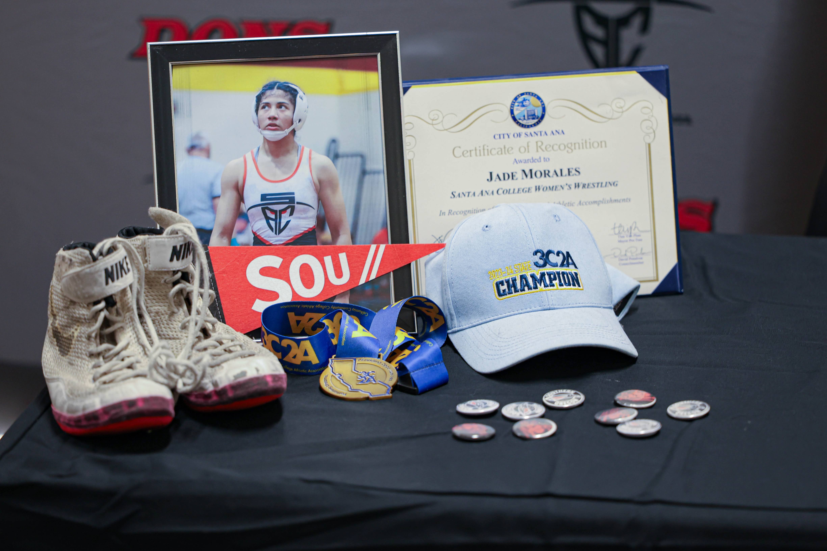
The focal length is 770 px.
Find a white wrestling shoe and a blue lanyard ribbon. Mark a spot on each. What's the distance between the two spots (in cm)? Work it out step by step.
White wrestling shoe: pixel (196, 323), depth ≈ 59.5 cm
Blue lanyard ribbon: pixel (357, 338), depth ≈ 64.9 cm
Difference in the image plane ≈ 12.1 cm
Depth difference = 64.9 - 59.5 = 5.4 cm
Total distance = √(difference in the image plane² + depth difference²) = √(12.1² + 5.4²) = 13.3 cm
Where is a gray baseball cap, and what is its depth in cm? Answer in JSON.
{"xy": [528, 286], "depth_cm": 67.3}
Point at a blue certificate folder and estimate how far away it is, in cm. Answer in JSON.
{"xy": [655, 82], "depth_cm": 84.5}
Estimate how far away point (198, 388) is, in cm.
55.7
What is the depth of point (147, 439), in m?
0.541
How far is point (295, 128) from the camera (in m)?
0.758
